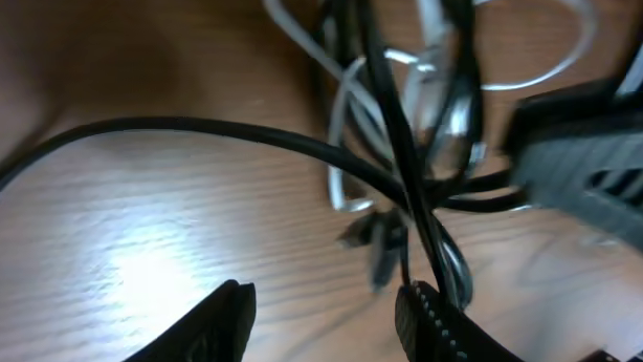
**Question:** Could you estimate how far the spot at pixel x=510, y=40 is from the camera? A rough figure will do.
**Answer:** The estimated depth of the spot at pixel x=510, y=40 from the camera is 209 mm.

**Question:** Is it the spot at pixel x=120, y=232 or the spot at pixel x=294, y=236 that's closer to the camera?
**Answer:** Of the spot at pixel x=120, y=232 and the spot at pixel x=294, y=236, the shallower in depth is the spot at pixel x=120, y=232.

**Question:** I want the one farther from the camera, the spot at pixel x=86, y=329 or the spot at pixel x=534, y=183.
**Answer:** Comparing the spot at pixel x=534, y=183 and the spot at pixel x=86, y=329, the more distant object is the spot at pixel x=86, y=329.

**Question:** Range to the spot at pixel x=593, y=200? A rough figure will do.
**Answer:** The estimated depth of the spot at pixel x=593, y=200 from the camera is 70 mm.

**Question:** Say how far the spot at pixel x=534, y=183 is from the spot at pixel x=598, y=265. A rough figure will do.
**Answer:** The Euclidean distance from the spot at pixel x=534, y=183 to the spot at pixel x=598, y=265 measures 396 mm.

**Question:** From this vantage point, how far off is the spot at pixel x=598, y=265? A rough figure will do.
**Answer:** In this image, the depth of the spot at pixel x=598, y=265 is roughly 361 mm.

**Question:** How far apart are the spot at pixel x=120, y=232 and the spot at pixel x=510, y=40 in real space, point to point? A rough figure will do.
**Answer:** Measured in 3D, the distance from the spot at pixel x=120, y=232 to the spot at pixel x=510, y=40 is 239 mm.

